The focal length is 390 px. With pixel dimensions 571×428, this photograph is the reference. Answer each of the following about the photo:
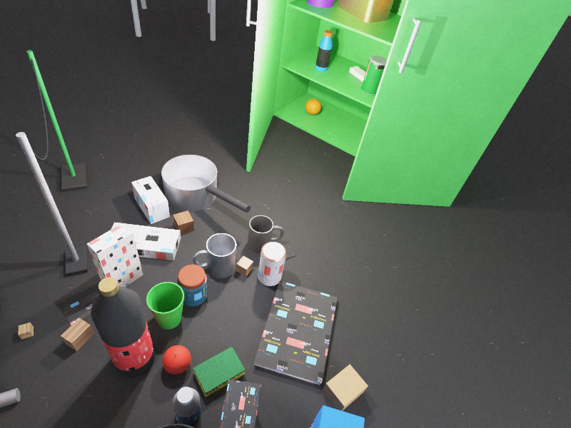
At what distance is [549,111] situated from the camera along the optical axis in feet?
6.625

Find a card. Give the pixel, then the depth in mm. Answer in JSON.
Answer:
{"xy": [80, 308], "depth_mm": 962}

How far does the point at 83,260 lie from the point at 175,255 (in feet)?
0.774

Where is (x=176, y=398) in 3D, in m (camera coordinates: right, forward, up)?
(-0.213, 0.760, -0.362)

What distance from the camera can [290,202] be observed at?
4.307ft

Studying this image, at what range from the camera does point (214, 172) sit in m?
1.268

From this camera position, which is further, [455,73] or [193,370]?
[455,73]

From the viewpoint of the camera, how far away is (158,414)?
824mm

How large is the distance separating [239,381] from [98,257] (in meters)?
0.426

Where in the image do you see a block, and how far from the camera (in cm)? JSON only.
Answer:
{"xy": [77, 334], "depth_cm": 87.7}

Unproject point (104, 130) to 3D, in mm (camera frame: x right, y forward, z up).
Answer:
(-676, 1450, 311)

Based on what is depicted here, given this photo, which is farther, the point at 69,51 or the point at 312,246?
the point at 69,51

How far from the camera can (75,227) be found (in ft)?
3.704

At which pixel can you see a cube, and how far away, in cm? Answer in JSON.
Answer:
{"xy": [244, 266], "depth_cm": 107.1}

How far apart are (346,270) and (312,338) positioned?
0.833ft

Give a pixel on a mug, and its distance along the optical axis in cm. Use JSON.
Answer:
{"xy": [219, 262], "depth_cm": 102.2}

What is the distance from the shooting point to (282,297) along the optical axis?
1039 mm

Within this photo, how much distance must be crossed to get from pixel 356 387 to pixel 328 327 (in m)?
0.166

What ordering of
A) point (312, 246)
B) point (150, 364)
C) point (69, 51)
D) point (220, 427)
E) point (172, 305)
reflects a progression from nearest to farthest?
point (220, 427) < point (150, 364) < point (172, 305) < point (312, 246) < point (69, 51)

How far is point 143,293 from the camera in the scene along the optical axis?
3.324 ft

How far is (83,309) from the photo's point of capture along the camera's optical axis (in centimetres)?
96.2
